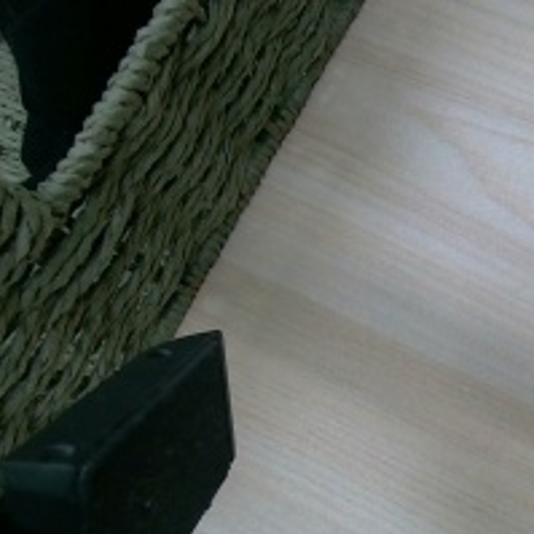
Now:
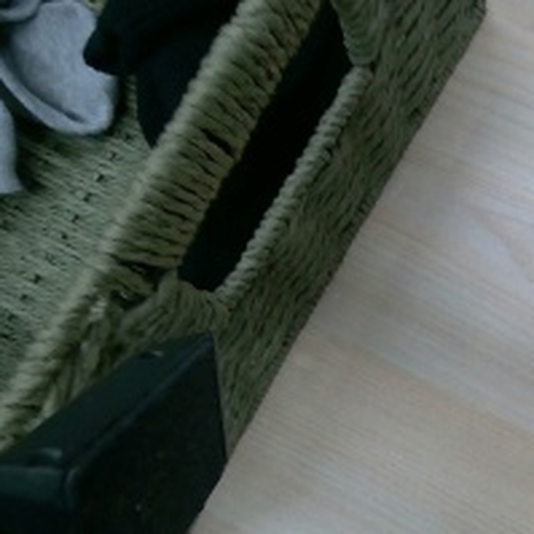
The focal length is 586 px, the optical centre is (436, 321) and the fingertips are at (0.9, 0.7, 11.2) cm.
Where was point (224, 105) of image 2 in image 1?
out of view
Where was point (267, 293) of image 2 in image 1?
[132, 204]
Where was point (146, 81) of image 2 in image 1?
out of view
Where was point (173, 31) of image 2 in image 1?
out of view
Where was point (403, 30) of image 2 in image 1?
out of view
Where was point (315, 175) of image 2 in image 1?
[180, 32]
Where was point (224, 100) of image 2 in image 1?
out of view
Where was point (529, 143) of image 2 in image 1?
[491, 32]
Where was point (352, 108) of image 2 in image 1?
out of view
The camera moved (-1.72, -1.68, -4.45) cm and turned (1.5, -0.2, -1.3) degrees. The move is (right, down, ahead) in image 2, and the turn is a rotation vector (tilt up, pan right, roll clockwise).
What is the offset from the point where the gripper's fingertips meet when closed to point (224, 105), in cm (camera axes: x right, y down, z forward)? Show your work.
In image 1: out of view, so can't triangulate
Depth ≈ 12.2 cm
Right of the camera = (x − centre x) × depth ÷ focal length = (224 − 436) × 12.2 ÷ 586 = -4.4 cm
Down from the camera = (y − centre y) × depth ÷ focal length = (105 − 321) × 12.2 ÷ 586 = -4.5 cm
Offset = (right, down, depth) − fingertips = (-4.4, -4.5, 12.2) − (0.9, 0.7, 11.2) = (-5.3, -5.2, 1.0) cm
Between the fingers? no
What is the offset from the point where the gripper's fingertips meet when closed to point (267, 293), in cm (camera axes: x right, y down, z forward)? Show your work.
In image 1: (132, 204)
Lens distortion: small
With the camera's turn undone = (132, 204) rotated by (-1.5, 0.2, 1.3) degrees = (139, 213)
Parallax in x = 139 − 267 = -128 px
Pixels from centre = 139 − 436 = -297 px
Depth = (focal length × move right − pixels from centre × move ahead) ÷ parallax = (586 × (-1.72) − (-297) × (-4.45)) ÷ (-128) = (-1007.92 − 1321.65) ÷ (-128) = -2329.57 ÷ (-128) = 18.2 cm
Right of the camera = (x − centre x) × depth ÷ focal length = (267 − 436) × 18.2 ÷ 586 = -5.2 cm
Down from the camera = (y − centre y) × depth ÷ focal length = (293 − 321) × 18.2 ÷ 586 = -0.9 cm
Offset = (right, down, depth) − fingertips = (-5.2, -0.9, 18.2) − (0.9, 0.7, 11.2) = (-6.1, -1.6, 7.0) cm
Between the fingers? no
